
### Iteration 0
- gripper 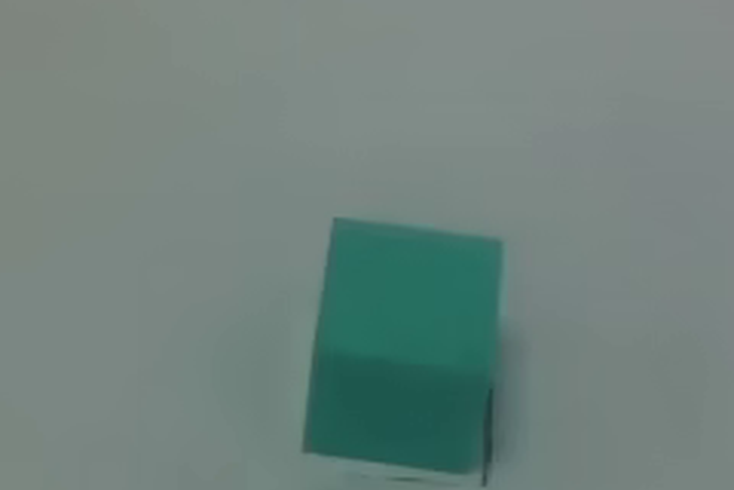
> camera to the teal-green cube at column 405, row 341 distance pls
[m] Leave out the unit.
0.414

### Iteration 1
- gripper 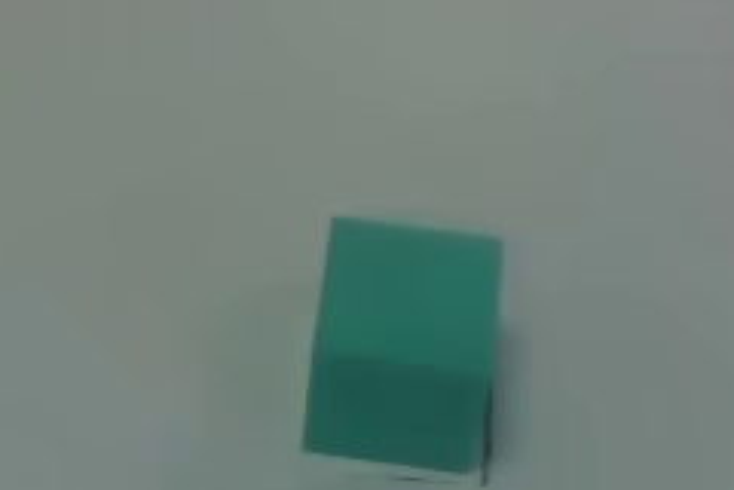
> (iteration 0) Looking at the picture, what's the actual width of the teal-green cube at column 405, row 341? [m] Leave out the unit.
0.040
